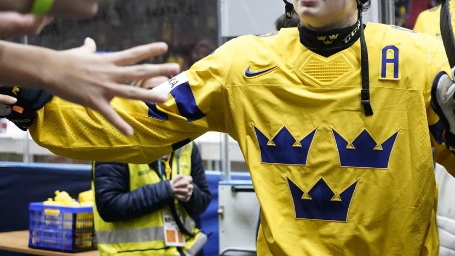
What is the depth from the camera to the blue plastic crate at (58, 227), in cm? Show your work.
Opposite edges: (28, 227), (94, 227)
Actual size across the line of sight ≈ 38.5 cm
Size in pixels = 94 − 28 = 66 px
Focal length ≈ 710 px
Distance = focal length × actual size ÷ size in pixels = 710 × 38.5 ÷ 66 = 414.2 cm
